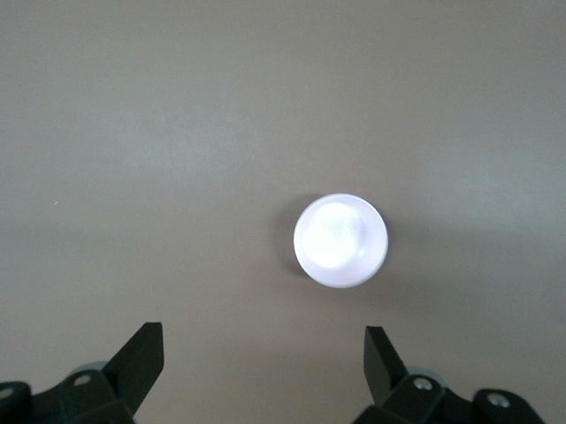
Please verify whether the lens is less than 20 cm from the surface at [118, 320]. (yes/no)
No
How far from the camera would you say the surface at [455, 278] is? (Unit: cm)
Along the camera's viewing axis, the surface at [455, 278] is 48.0 cm out.
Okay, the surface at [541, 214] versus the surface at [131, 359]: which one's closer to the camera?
When the surface at [541, 214] and the surface at [131, 359] are compared by distance to the camera, the closer is the surface at [131, 359].
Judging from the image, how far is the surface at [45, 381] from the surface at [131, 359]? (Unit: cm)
Between the surface at [45, 381] and the surface at [131, 359], the distance is 51.4 cm.
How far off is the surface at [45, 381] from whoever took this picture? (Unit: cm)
The camera is separated from the surface at [45, 381] by 49.5 cm.
